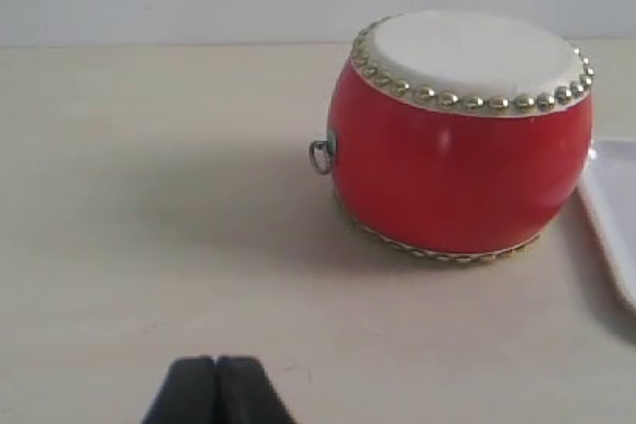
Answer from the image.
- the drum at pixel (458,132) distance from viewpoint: 14.5in.
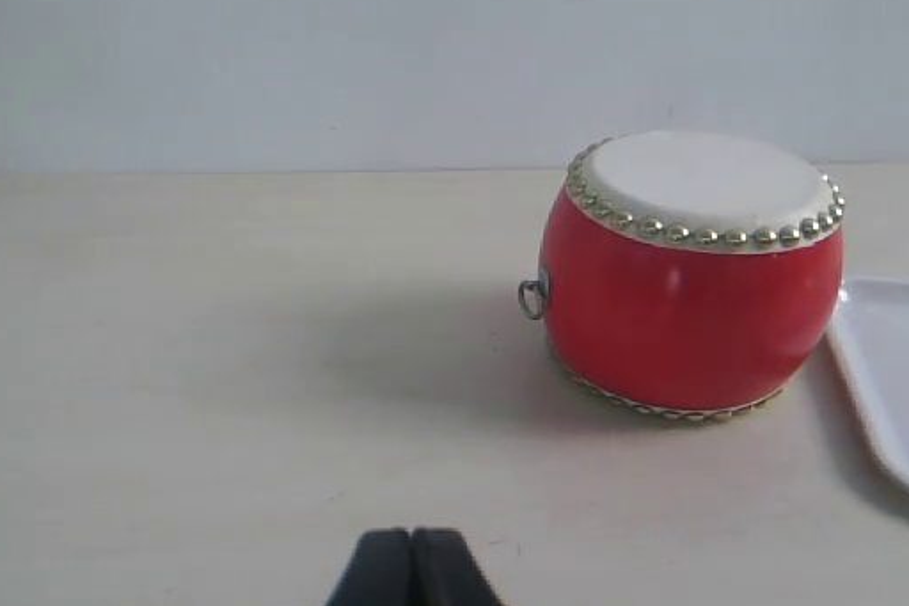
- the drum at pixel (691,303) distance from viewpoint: 14.7in.
